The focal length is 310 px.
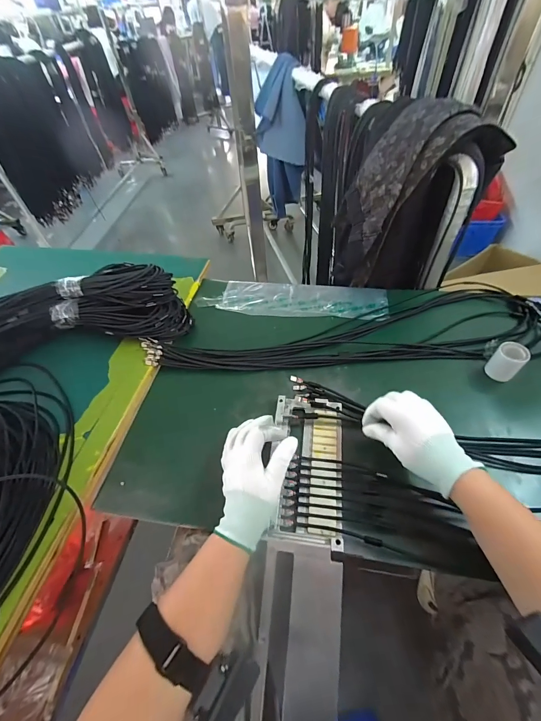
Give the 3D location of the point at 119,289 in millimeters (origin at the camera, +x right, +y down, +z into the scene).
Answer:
(-259, -122, 532)

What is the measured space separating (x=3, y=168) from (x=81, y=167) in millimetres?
576

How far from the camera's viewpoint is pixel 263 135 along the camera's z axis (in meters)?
1.150

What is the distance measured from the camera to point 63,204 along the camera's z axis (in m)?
1.913

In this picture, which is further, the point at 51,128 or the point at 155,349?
the point at 51,128

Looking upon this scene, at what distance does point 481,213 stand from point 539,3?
1.341m

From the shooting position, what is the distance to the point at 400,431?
0.369m

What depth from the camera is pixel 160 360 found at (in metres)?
0.544

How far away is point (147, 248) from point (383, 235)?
2.347m

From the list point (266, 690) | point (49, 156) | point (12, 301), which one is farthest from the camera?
point (49, 156)

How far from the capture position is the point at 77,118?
2042 millimetres

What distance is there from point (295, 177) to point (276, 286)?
82.3 cm

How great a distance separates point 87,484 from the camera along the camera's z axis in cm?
41.7

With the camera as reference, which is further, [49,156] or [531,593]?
[49,156]

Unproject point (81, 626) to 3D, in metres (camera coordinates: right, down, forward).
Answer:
(-0.366, 0.515, 0.599)

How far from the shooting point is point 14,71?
5.159 ft

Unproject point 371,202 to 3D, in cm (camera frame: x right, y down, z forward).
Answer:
(18.1, -28.5, 55.6)

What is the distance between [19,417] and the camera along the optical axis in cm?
43.9

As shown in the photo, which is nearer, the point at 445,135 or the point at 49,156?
the point at 445,135

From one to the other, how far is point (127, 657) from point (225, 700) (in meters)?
0.101

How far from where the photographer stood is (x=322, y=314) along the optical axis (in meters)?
0.597

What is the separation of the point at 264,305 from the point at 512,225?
1787 millimetres

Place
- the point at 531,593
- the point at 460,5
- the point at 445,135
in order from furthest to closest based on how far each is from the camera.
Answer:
the point at 460,5, the point at 445,135, the point at 531,593
